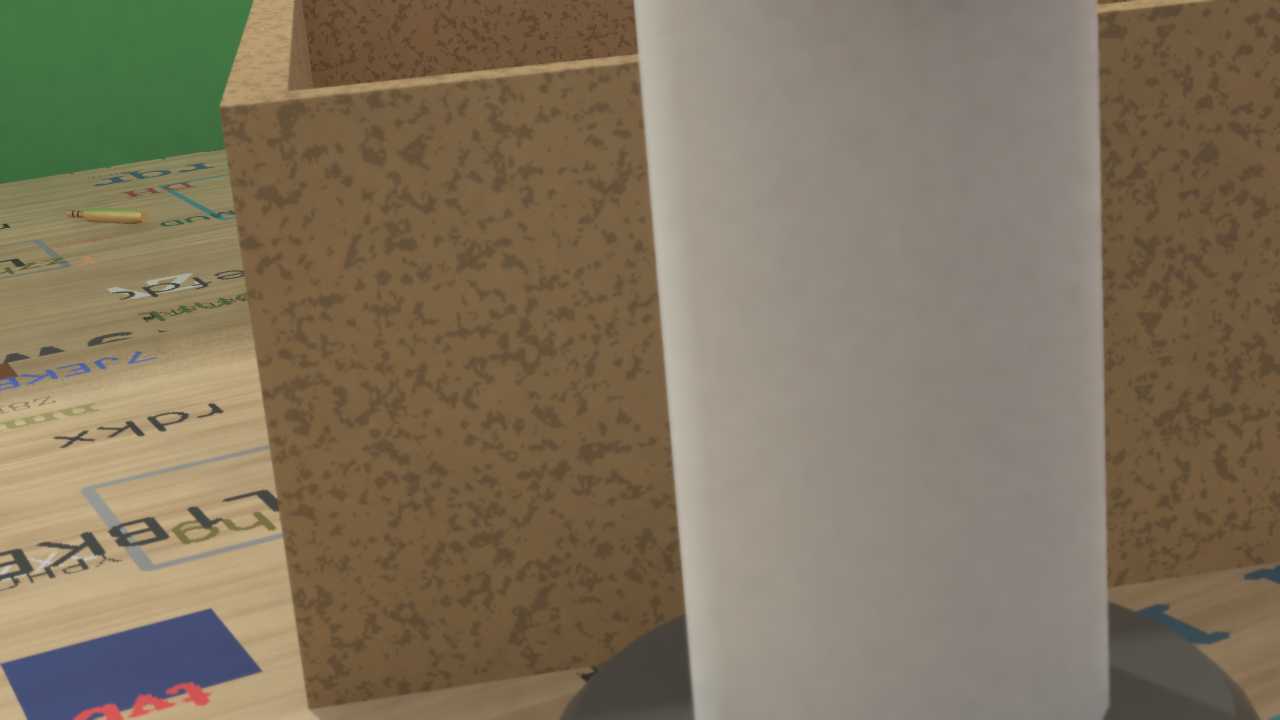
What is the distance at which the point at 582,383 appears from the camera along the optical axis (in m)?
0.365

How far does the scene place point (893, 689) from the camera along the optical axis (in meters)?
0.247

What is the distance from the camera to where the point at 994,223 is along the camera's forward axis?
0.232 metres

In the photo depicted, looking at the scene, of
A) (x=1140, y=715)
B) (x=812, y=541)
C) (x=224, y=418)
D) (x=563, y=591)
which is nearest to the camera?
(x=812, y=541)

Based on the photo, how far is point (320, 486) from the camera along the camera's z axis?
362mm

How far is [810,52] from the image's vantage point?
0.225m

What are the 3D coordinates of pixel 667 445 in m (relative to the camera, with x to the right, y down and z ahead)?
(0.005, 0.017, 0.372)

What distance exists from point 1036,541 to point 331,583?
0.166 m

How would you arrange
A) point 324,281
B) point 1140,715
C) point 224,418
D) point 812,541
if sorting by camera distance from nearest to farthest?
point 812,541
point 1140,715
point 324,281
point 224,418

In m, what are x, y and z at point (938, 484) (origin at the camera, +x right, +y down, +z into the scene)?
(0.038, 0.016, 0.239)

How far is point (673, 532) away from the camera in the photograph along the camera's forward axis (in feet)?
1.236

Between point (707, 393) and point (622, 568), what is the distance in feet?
0.441

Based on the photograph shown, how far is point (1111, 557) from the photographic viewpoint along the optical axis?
15.54 inches

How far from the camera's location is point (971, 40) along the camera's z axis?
0.225 m

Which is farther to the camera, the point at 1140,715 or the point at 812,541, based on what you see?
the point at 1140,715

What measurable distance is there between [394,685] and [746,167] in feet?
0.585

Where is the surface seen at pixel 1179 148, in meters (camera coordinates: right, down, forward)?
(0.107, -0.042, 0.373)

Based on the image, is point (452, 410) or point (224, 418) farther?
point (224, 418)

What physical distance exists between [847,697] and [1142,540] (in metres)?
0.166

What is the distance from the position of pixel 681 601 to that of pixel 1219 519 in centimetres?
11.6

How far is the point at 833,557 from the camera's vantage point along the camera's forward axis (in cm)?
24.4

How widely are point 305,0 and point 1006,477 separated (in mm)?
526

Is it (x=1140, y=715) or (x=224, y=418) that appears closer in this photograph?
(x=1140, y=715)
